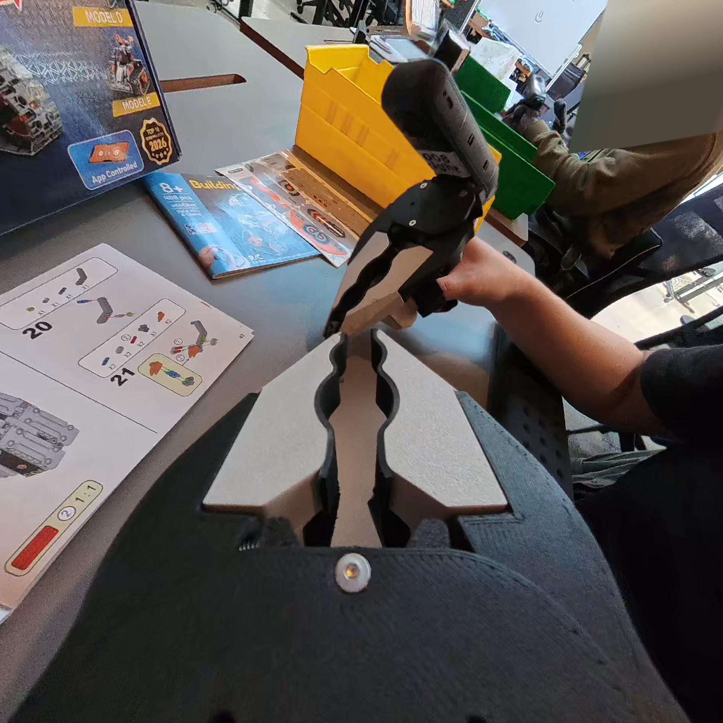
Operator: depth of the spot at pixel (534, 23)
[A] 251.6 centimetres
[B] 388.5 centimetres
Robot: [A] 251.6 centimetres
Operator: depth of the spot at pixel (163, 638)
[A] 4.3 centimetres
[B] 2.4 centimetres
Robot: [A] 4.3 centimetres
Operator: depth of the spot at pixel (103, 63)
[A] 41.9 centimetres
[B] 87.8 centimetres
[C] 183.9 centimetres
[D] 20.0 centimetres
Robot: [D] 20.0 centimetres
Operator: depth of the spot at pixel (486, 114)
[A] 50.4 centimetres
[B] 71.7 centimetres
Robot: [B] 71.7 centimetres
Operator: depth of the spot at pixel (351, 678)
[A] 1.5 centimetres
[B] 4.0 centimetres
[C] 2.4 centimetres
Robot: [B] 4.0 centimetres
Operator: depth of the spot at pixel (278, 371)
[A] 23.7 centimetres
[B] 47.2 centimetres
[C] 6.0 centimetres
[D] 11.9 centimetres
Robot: [A] 23.7 centimetres
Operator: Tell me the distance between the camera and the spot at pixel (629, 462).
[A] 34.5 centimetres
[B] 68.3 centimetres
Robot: [B] 68.3 centimetres
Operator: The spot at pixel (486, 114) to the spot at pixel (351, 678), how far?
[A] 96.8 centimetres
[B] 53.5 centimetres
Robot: [A] 96.8 centimetres
